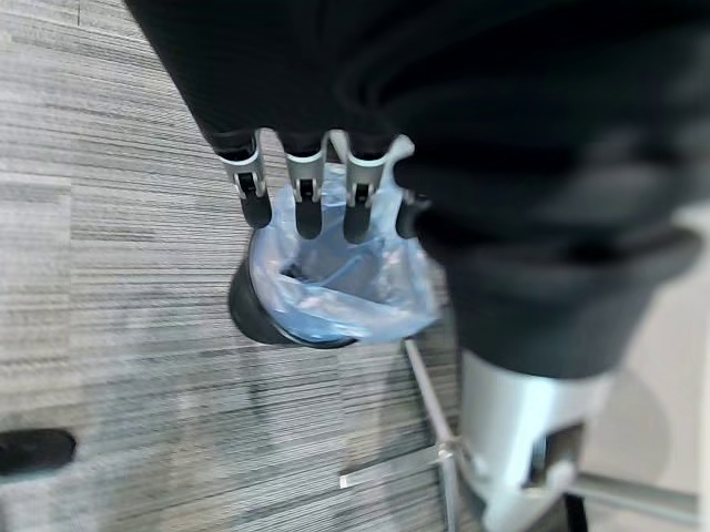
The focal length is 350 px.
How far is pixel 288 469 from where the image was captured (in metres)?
0.61

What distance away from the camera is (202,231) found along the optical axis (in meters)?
0.60

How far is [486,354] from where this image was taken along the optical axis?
7.0cm

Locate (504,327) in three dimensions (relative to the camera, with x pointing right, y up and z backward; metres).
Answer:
(0.026, -0.008, -0.064)

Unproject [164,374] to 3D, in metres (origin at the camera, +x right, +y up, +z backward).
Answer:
(-0.309, -0.137, -0.545)

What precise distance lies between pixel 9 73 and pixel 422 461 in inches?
38.80

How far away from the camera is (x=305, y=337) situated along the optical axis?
1.339ft

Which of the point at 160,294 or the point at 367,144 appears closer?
the point at 367,144

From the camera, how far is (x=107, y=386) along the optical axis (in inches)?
20.05

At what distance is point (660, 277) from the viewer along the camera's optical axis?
0.05 metres

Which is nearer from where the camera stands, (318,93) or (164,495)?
(318,93)

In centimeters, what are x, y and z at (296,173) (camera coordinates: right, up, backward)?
(-3.0, 5.1, -15.8)

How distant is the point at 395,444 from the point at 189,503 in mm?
375

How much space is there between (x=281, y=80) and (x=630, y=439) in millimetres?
944

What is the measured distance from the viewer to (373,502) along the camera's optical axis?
66.8 centimetres

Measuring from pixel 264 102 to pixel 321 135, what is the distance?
0.05 meters

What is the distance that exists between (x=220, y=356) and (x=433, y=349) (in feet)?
1.48

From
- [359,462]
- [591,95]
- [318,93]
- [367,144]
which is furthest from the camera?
[359,462]

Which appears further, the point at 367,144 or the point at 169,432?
the point at 169,432

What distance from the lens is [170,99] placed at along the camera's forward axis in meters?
0.62

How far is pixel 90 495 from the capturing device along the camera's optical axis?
0.48 metres

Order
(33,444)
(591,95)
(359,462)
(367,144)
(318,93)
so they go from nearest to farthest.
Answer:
(591,95) → (318,93) → (367,144) → (33,444) → (359,462)

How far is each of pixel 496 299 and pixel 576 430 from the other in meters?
0.04
